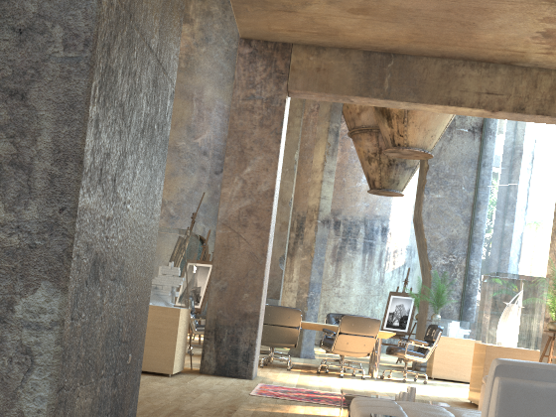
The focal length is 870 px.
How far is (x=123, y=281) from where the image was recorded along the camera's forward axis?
2863 millimetres

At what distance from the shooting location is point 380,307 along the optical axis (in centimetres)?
2344

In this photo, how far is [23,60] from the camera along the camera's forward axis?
91.0 inches

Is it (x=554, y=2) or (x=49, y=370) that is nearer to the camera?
(x=49, y=370)

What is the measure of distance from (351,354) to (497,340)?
20156 millimetres

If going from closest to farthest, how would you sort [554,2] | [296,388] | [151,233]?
[151,233] < [554,2] < [296,388]

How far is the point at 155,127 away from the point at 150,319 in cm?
609

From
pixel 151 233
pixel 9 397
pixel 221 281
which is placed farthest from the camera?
pixel 221 281

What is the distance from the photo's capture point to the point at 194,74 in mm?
24349

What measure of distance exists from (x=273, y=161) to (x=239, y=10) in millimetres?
1705

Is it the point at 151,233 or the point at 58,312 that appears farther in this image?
the point at 151,233

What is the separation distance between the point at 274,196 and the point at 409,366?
8576mm

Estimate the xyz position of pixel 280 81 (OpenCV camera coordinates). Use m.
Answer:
(0.02, -1.42, 10.17)

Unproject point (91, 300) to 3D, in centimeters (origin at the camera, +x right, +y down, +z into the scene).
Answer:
(-54, 26, 248)

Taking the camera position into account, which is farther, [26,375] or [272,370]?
[272,370]

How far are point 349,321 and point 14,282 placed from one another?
32.3 feet

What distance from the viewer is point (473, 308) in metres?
25.7

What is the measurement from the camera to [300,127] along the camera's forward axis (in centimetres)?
1718

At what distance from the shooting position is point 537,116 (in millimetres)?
10003

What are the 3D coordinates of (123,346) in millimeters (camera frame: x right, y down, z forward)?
(-531, 471, 2953)

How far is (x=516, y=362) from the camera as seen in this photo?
457 centimetres

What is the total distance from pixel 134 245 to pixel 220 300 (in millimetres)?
6978

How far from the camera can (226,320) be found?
986 cm
